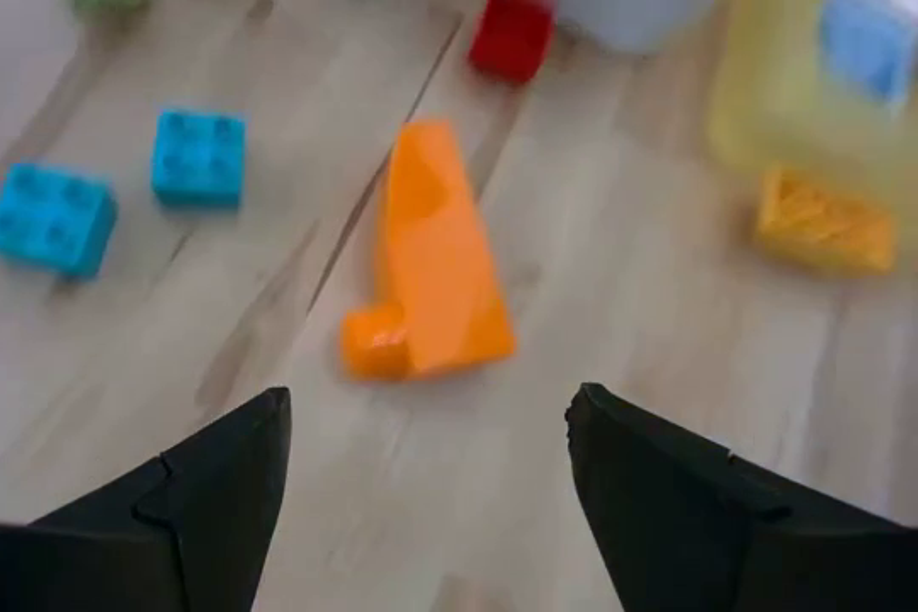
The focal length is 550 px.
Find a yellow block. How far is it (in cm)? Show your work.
Location: (821, 228)
Endpoints: (814, 266), (839, 194)
Span in pixels = sqrt((839 - 814)^2 + (266 - 194)^2) = 76 px
Physical span ≈ 3.5 cm
Distance from the camera = focal length * physical span / span in pixels = 550 * 3.5 / 76 = 25.3 cm
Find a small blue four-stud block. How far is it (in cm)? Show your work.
Location: (55, 211)
Endpoints: (37, 265), (65, 172)
Span in pixels = sqrt((65 - 37)^2 + (265 - 172)^2) = 97 px
Physical span ≈ 3.4 cm
Distance from the camera = focal length * physical span / span in pixels = 550 * 3.4 / 97 = 19.3 cm
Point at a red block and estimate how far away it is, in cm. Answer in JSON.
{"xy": [512, 41], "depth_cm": 24.3}
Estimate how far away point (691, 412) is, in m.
0.237
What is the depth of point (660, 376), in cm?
23.9
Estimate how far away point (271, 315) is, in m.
0.213
